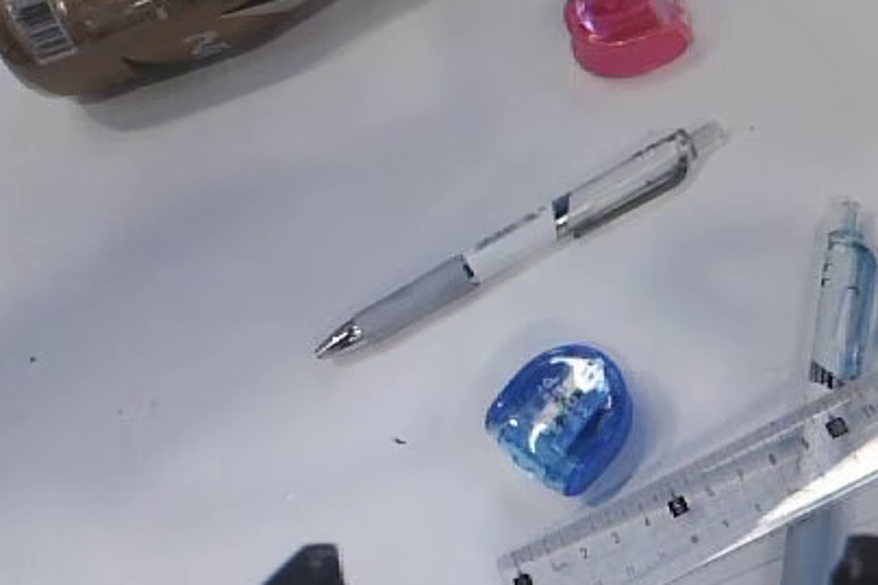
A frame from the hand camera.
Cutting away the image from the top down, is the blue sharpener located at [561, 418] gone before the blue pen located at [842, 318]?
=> no
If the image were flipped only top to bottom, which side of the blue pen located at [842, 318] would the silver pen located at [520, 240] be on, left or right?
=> left
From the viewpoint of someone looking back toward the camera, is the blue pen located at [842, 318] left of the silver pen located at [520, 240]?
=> yes
